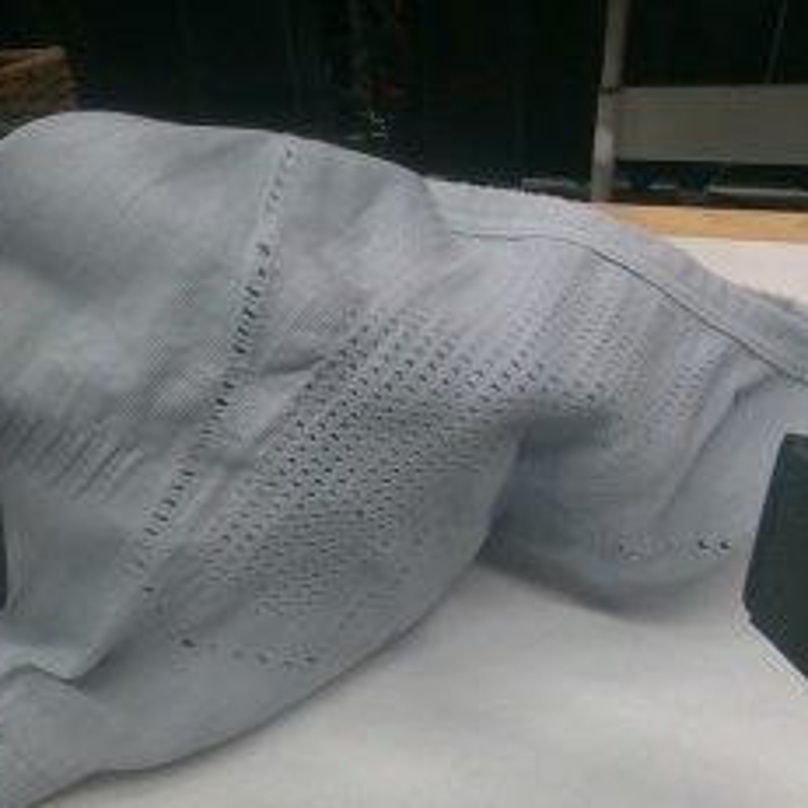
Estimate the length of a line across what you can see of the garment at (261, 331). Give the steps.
Real size ≈ 14.1 cm
Endpoints: (188, 126), (375, 650)
Size in the image = √((375 − 188)² + (650 − 126)²) = 556 px
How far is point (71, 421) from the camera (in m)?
0.17
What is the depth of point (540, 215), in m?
0.19
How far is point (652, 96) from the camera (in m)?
1.59
